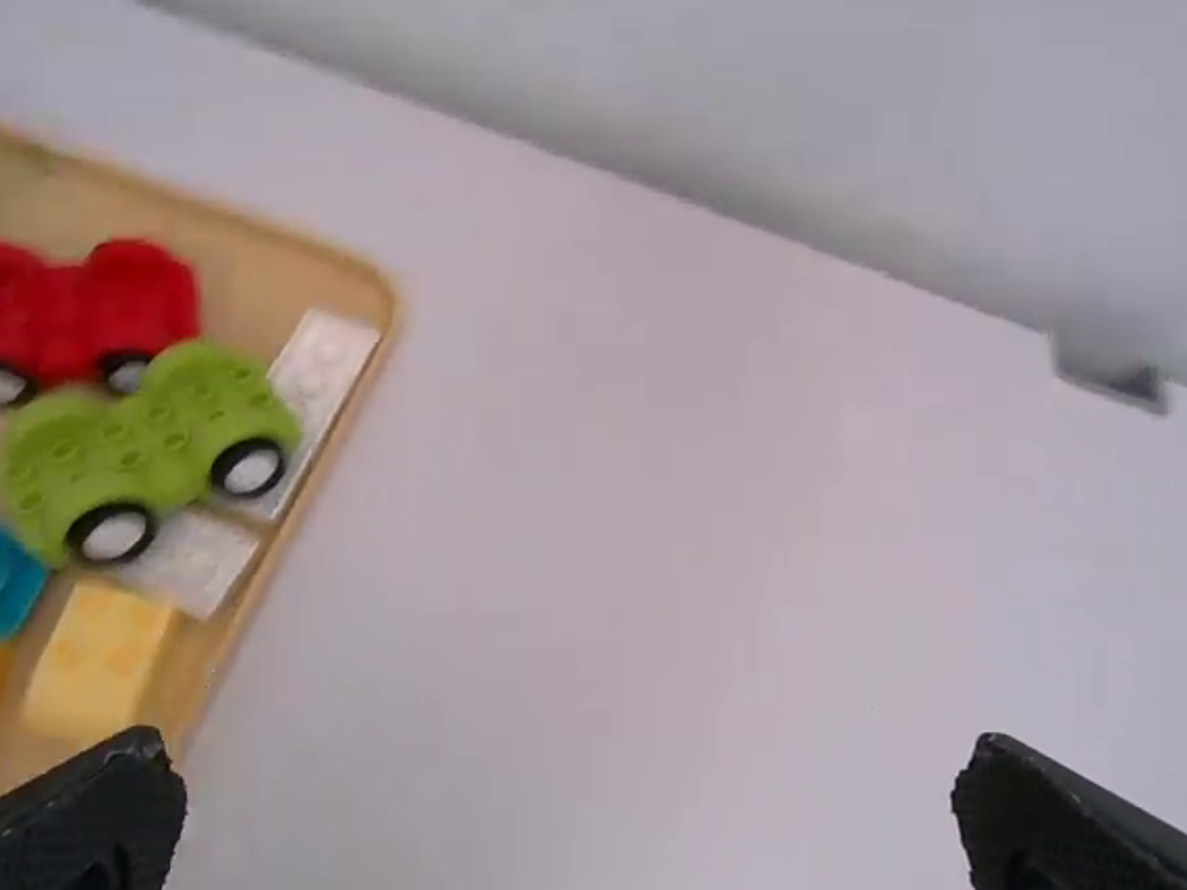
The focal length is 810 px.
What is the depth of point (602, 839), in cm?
27.7
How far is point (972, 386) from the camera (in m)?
0.420
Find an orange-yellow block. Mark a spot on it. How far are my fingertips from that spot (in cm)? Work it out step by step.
Where the fingertips would meet: pixel (565, 776), depth: about 9.5 cm
Orange-yellow block: pixel (98, 660), depth: about 25.1 cm
Forward = object depth - fingertip depth = 25.1 - 9.5 = 15.6 cm
Right of the fingertips: about -14.5 cm
Down from the fingertips: about 2.1 cm
Straight-line distance = sqrt(forward^2 + right^2 + down^2) = sqrt(15.6^2 + (-14.5)^2 + 2.1^2) = 21.4 cm
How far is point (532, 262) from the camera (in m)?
0.400
